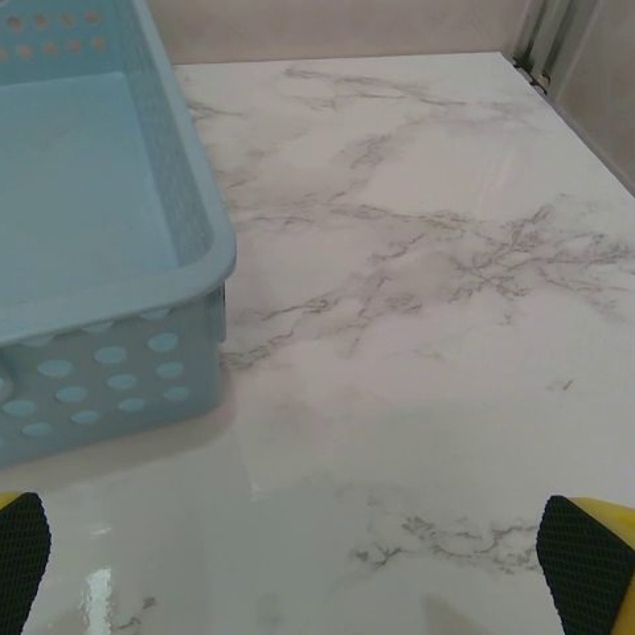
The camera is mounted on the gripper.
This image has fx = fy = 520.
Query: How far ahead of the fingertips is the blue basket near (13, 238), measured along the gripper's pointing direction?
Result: approximately 6.5 inches
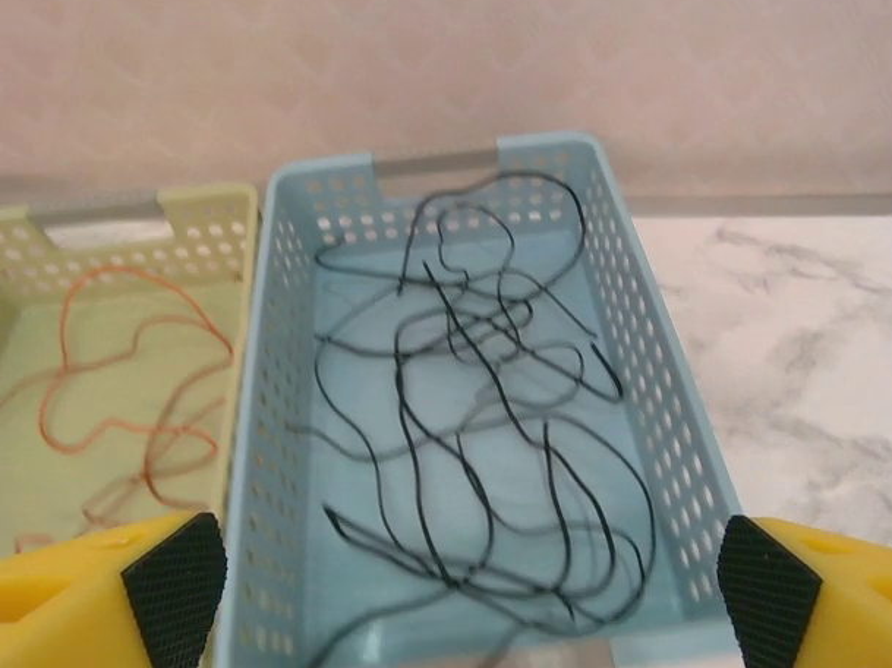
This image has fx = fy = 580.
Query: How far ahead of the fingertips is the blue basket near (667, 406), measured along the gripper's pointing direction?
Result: approximately 6.8 inches
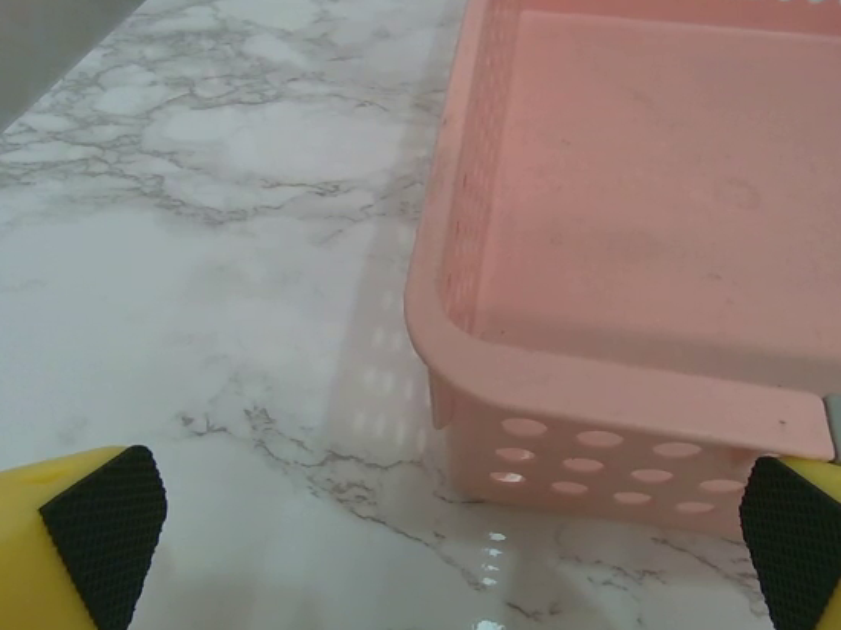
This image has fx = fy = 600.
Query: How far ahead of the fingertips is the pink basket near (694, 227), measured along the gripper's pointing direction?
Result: approximately 5.5 inches
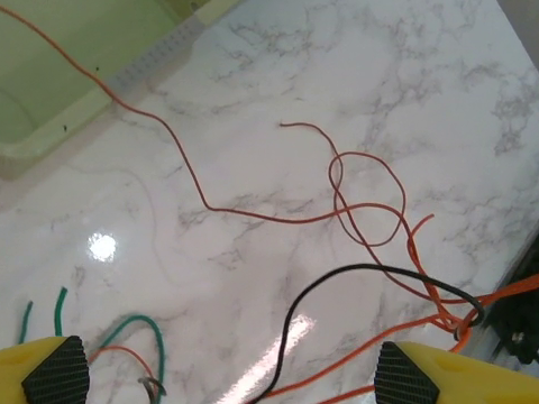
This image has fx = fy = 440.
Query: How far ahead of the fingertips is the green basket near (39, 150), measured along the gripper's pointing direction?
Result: approximately 5.2 inches
